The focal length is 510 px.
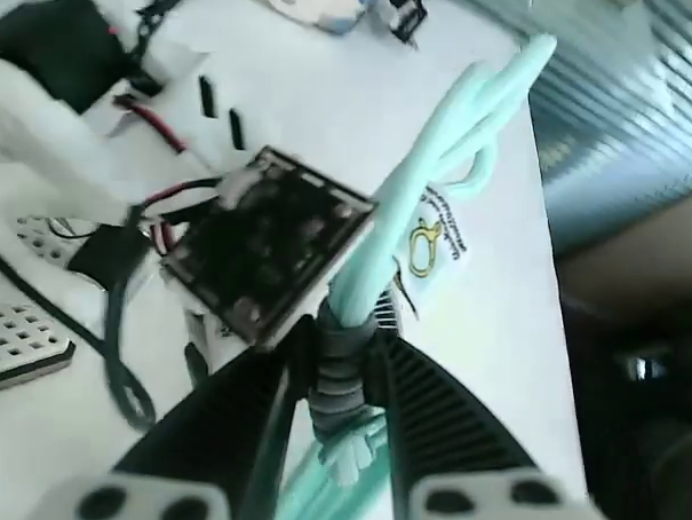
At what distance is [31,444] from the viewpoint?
291 millimetres

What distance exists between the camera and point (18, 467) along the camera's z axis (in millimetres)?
285

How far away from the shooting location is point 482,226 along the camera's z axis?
1.785 feet

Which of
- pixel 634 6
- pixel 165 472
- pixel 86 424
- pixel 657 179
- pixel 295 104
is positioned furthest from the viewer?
pixel 657 179

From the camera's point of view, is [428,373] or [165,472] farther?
[428,373]

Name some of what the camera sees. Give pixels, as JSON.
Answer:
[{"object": "pouch", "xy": [428, 254]}]

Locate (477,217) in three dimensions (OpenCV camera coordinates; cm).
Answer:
(14.0, -4.6, 54.5)

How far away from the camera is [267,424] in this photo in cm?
9.6

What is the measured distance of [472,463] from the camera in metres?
0.086

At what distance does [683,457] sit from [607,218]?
0.658 meters

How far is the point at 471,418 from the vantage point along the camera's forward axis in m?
0.097

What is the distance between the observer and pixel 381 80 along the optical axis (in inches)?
21.04

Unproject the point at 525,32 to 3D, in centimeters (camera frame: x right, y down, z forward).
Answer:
(25.4, -32.2, 72.4)

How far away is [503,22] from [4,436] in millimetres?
716

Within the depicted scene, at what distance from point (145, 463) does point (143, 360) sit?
0.905 feet

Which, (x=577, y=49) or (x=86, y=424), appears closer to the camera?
(x=86, y=424)

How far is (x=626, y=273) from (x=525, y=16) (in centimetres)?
75.4

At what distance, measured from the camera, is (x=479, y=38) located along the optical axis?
65.7cm
